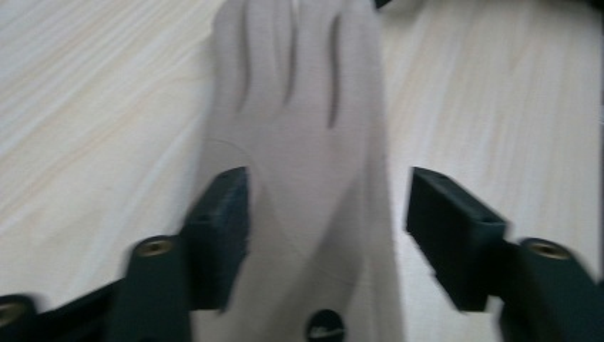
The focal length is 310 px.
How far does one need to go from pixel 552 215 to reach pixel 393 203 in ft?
0.312

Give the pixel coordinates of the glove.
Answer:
[306,107]

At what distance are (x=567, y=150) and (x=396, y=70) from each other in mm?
120

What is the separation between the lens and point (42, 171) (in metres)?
0.144

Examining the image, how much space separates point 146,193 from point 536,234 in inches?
8.09

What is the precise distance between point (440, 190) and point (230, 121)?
118mm

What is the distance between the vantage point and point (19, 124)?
152 mm

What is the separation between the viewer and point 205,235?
0.068 meters

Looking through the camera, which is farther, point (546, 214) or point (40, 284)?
point (546, 214)

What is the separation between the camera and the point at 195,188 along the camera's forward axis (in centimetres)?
15.1

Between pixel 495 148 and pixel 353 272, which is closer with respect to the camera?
pixel 353 272

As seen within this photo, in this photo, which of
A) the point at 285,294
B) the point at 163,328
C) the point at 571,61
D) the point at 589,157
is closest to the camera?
the point at 163,328

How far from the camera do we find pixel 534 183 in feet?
0.598

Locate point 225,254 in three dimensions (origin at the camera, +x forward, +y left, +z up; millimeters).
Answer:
(73, 18, -20)

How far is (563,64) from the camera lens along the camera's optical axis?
0.758 feet

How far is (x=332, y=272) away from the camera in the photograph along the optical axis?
0.421ft

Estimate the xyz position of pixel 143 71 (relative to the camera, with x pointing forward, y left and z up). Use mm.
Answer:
(175, 91, 57)

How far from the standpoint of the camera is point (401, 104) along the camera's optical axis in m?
0.192
